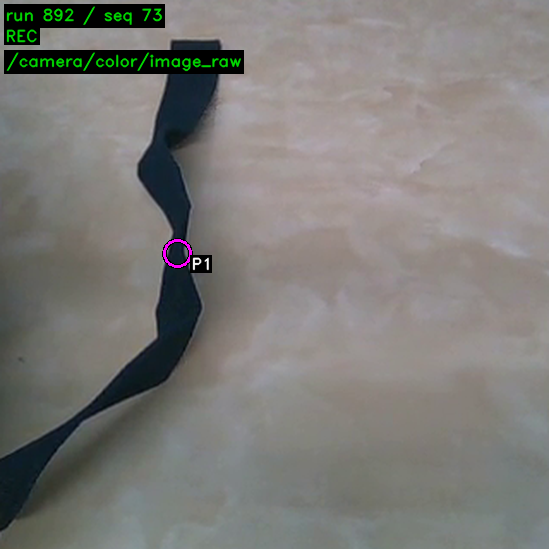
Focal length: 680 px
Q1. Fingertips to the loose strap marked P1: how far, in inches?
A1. About 6.2 inches

